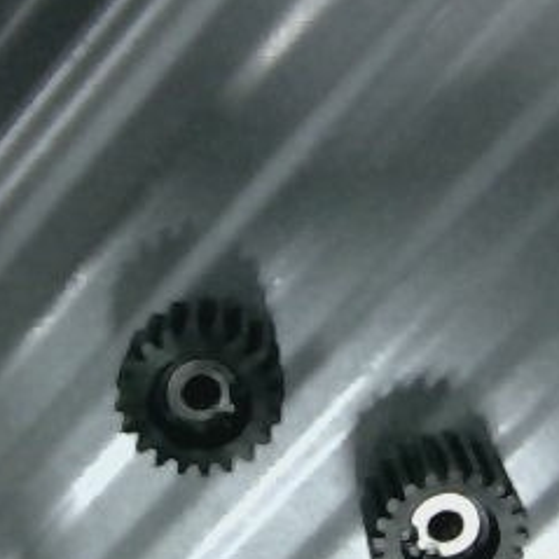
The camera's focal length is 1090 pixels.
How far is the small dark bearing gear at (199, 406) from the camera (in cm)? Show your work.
Real size ≈ 2.2 cm
Edges: (199, 300), (199, 471)
Size in the image = 471 − 300 = 171 px
Depth = focal length × real size ÷ size in the image = 1090 × 2.2 ÷ 171 = 14.0 cm
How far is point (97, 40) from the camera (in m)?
0.135
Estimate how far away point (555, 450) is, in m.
0.152
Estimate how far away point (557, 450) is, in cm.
15.2
